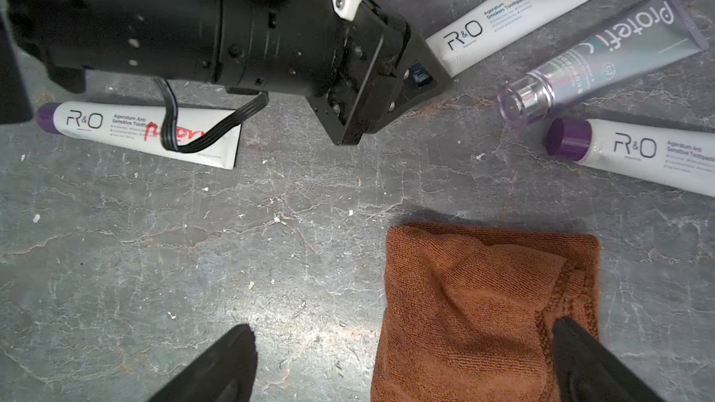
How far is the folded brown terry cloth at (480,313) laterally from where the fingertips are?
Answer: It's 2.1in to the right.
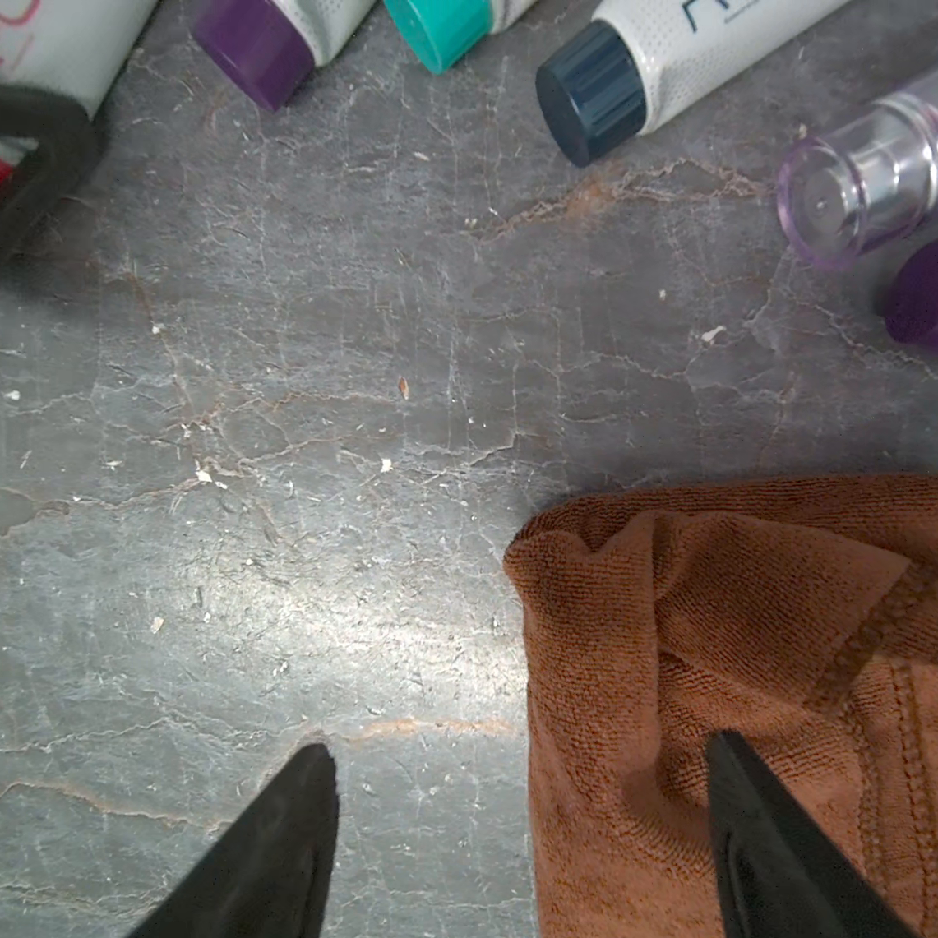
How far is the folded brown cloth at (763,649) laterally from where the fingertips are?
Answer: It's 2.4in to the right.
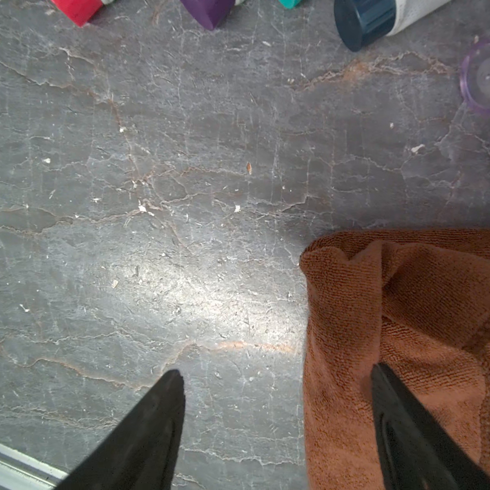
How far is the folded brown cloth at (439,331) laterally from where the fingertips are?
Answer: It's 3.0in to the right.
